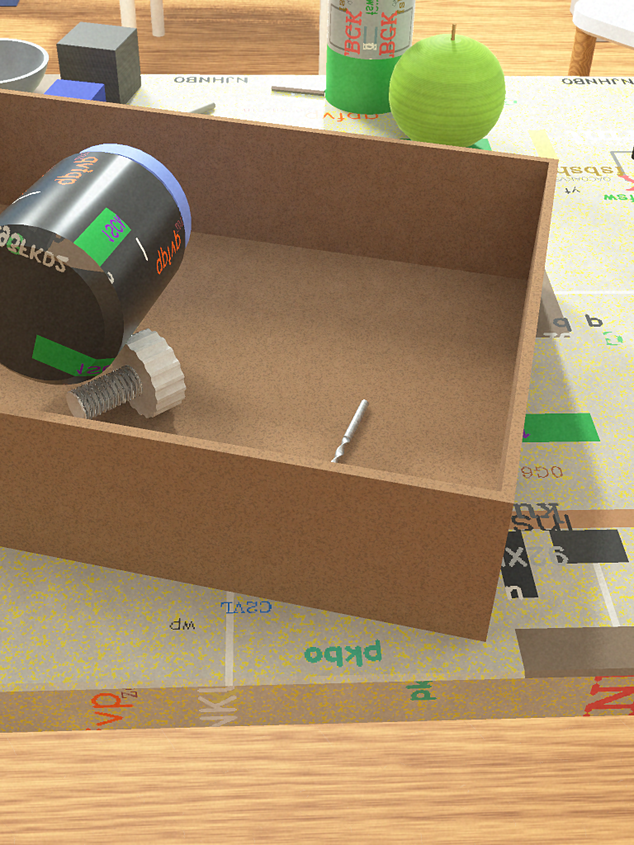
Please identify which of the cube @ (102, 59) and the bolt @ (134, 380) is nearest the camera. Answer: the bolt
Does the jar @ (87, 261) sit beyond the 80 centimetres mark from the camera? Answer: no
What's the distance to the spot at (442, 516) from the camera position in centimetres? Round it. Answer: about 38 centimetres
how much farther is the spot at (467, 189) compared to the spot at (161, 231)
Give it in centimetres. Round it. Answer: about 10 centimetres
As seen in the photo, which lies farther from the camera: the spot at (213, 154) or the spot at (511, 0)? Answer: the spot at (511, 0)
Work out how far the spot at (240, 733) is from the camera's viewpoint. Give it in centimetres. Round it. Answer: about 108 centimetres
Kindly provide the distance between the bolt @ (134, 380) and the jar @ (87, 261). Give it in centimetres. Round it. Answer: about 8 centimetres
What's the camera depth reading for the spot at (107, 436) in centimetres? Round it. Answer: about 39 centimetres
